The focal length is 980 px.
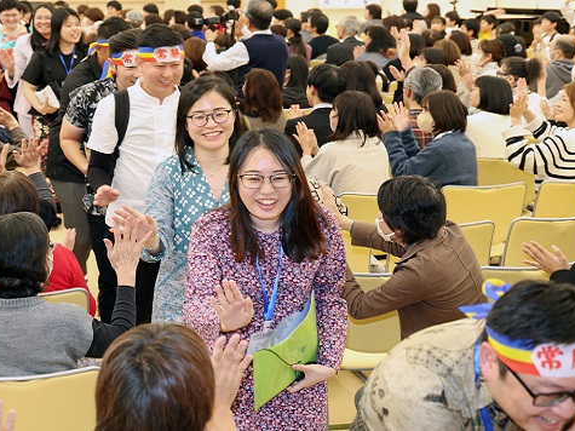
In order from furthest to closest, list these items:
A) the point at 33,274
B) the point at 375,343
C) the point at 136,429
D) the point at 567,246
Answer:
the point at 567,246 → the point at 375,343 → the point at 33,274 → the point at 136,429

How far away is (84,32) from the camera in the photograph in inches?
329

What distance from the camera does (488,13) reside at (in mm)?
14785

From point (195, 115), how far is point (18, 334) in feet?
2.98

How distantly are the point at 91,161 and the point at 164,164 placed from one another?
2.80 feet

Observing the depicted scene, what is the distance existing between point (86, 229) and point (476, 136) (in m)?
2.54

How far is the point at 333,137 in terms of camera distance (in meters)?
5.15

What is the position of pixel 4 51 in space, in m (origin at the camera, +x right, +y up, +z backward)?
(-2.28, 1.32, -7.79)

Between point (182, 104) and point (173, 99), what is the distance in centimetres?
70

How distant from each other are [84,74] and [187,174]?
2.67 meters

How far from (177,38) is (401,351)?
2326 mm

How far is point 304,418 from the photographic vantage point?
266 centimetres

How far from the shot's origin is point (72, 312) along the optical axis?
9.20 ft

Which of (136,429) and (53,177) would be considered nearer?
(136,429)

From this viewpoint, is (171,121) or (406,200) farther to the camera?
(171,121)

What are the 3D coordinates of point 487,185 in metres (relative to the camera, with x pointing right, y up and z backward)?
(1.12, 0.17, -5.49)

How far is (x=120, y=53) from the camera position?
4.45 metres

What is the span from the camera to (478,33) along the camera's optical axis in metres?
13.7

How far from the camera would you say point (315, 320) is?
2.63m

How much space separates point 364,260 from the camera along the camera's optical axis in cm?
473

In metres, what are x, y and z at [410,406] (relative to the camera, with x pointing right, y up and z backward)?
(0.24, -0.37, -1.90)

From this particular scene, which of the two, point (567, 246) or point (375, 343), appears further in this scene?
point (567, 246)

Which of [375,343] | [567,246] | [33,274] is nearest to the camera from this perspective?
[33,274]
